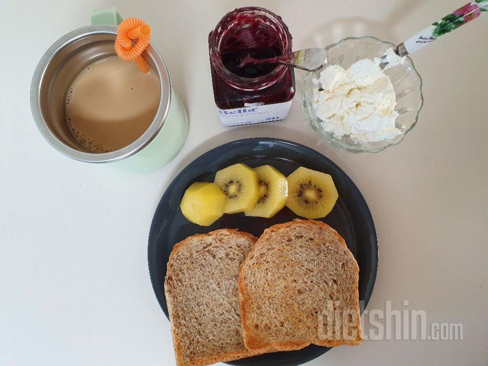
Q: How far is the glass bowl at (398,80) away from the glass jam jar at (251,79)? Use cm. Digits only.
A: 15.5
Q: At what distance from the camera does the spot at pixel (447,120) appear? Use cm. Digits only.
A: 47.9
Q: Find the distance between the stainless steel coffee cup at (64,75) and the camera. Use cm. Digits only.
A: 40.8
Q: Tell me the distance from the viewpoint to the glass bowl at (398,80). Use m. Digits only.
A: 0.454
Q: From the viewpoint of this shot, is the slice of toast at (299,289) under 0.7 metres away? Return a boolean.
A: true
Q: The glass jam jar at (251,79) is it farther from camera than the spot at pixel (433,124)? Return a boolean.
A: false
